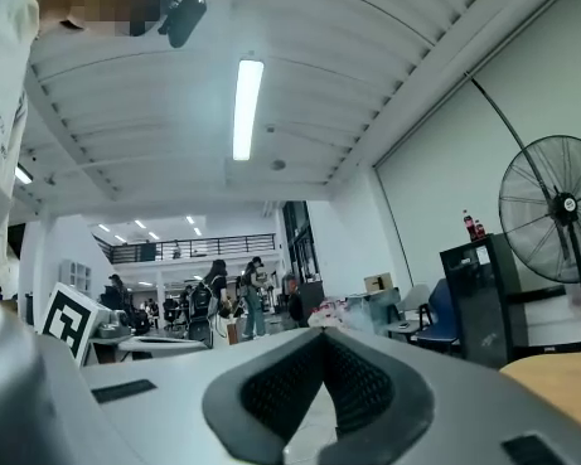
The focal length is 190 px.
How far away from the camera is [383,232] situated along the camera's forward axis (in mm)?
2300

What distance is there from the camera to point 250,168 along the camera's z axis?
2.886 m

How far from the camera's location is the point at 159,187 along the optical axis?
9.197ft

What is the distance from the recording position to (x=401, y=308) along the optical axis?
1.844 meters

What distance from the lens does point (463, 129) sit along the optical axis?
1.271 metres

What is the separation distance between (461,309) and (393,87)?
93.28 inches

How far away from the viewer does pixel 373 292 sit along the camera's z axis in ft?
6.516

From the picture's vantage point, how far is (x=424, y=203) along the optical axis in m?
1.850

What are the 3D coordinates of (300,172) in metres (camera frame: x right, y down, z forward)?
(0.155, -1.036, 3.187)

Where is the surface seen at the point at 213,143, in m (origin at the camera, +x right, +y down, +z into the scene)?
(-0.987, -1.110, 2.261)

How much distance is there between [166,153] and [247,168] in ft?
3.769

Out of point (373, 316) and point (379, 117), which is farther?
point (379, 117)

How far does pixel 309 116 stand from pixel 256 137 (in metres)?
0.712

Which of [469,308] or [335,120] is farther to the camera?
[335,120]

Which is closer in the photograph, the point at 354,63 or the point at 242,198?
the point at 354,63

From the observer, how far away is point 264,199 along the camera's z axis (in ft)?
10.755

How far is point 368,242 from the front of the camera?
260.9 centimetres

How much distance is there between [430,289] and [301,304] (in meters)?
2.139

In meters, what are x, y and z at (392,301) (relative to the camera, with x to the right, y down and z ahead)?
(1.181, 0.828, 1.943)

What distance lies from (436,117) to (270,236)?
18.308ft

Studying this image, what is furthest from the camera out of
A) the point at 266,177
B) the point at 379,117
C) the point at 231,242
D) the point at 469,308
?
the point at 231,242

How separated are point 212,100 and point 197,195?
1594mm

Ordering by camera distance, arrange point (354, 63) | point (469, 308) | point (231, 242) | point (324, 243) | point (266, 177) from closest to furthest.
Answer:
point (469, 308) → point (354, 63) → point (266, 177) → point (324, 243) → point (231, 242)
